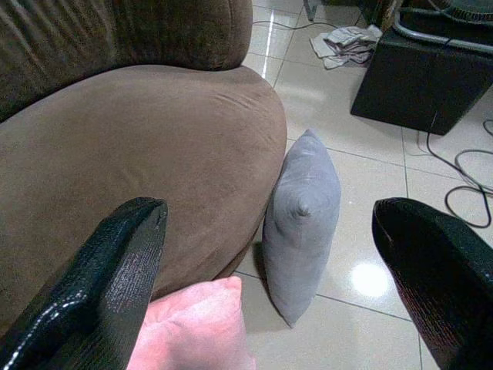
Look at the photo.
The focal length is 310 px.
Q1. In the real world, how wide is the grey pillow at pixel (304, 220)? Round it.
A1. Just about 14 cm.

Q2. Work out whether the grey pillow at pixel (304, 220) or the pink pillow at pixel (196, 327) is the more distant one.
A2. Farther: the grey pillow

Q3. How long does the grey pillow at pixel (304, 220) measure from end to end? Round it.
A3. About 41 cm.

